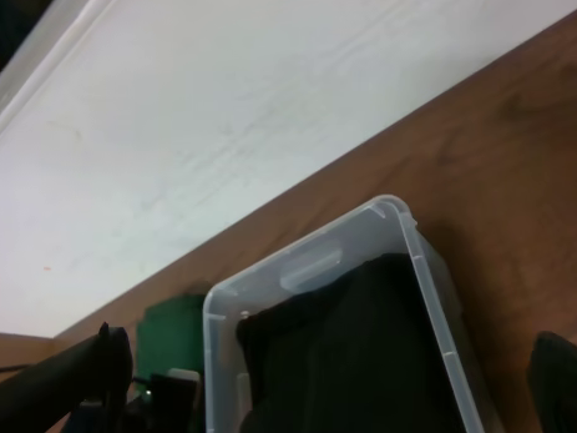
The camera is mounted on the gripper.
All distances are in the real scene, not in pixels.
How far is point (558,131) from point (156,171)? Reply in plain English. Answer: distance from point (558,131) to point (156,171) is roughly 51.1 cm
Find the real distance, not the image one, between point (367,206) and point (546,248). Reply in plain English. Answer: The actual distance between point (367,206) and point (546,248) is close to 18.5 cm.
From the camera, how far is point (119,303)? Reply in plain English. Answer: The camera sees point (119,303) at a depth of 90.9 cm.
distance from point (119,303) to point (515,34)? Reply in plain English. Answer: Point (119,303) and point (515,34) sit about 87.9 cm from each other.
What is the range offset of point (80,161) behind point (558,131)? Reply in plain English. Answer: The depth of point (80,161) exceeds that of point (558,131) by 15.5 cm.
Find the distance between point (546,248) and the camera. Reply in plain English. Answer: The camera depth at point (546,248) is 37.6 cm.
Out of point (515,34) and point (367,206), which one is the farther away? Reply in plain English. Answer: Between point (515,34) and point (367,206), the greater distance from the camera belongs to point (515,34).
